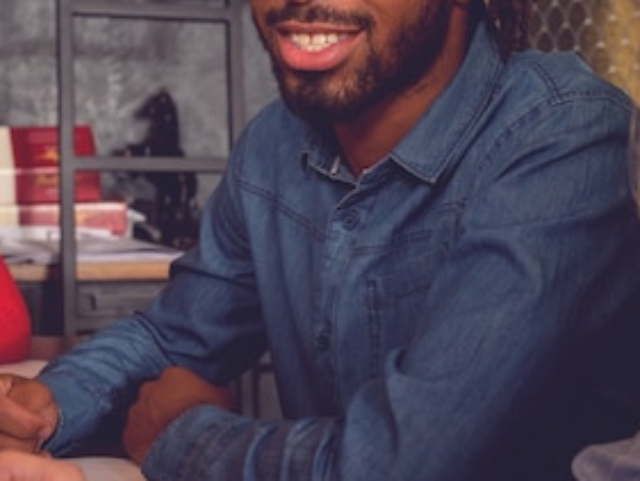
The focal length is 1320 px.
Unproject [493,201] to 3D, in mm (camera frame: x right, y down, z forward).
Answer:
(146, -33, 1114)

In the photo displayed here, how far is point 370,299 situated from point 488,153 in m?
0.18

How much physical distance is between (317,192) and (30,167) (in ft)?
6.37

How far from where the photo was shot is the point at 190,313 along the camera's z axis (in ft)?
5.00

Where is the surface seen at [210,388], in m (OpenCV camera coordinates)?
(-0.11, 0.15, 1.33)

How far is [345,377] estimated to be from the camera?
1.28 meters

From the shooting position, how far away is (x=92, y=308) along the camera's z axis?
9.57 ft

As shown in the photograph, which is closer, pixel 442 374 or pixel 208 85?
pixel 442 374

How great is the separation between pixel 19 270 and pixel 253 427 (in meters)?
1.94

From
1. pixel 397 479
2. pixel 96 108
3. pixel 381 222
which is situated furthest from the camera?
pixel 96 108

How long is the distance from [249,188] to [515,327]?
49cm

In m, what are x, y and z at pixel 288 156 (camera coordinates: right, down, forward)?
(-0.03, -0.09, 1.44)

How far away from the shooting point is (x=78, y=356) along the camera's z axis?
1422 mm

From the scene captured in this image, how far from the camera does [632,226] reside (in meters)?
1.11

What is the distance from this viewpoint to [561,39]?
3.05 m

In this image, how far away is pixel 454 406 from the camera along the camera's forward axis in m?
1.01

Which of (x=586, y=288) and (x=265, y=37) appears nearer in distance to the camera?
(x=586, y=288)

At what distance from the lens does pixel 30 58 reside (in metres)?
3.47

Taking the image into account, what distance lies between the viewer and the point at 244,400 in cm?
297

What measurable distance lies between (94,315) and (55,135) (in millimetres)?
562

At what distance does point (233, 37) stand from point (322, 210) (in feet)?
6.23

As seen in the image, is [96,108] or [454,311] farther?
[96,108]

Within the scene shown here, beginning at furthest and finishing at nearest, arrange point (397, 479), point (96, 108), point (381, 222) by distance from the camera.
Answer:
1. point (96, 108)
2. point (381, 222)
3. point (397, 479)
